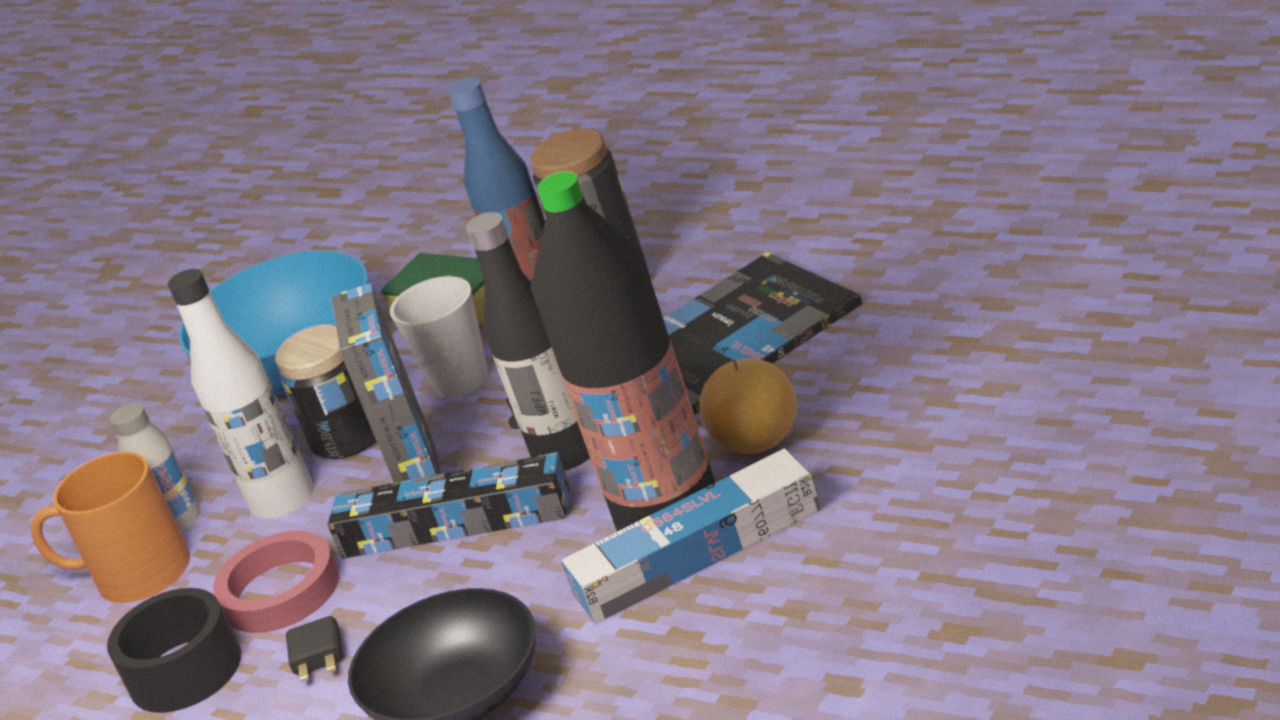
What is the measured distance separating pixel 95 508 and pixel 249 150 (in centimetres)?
75.1

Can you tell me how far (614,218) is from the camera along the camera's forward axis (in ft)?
7.075

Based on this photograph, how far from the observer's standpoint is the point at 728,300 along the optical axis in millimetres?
2129

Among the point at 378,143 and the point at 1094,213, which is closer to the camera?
the point at 1094,213

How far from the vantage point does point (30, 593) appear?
2.062 meters

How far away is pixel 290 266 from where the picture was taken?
229.7cm

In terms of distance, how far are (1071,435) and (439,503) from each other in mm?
510

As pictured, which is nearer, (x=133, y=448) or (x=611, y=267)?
(x=611, y=267)

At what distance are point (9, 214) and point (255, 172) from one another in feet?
1.022

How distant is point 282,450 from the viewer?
6.669 ft

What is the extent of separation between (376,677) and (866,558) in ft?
1.252

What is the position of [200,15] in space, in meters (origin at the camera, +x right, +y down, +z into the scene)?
(-0.570, -0.447, 3.080)

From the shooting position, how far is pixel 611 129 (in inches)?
98.16

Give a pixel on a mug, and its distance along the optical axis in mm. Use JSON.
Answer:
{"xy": [116, 528], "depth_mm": 1968}

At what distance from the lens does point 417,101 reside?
2.681 meters

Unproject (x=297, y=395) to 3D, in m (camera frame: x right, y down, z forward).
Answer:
(-0.298, 0.031, 2.067)

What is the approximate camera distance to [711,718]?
168.9 centimetres

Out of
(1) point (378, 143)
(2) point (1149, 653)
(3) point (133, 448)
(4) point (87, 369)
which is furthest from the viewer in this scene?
(1) point (378, 143)
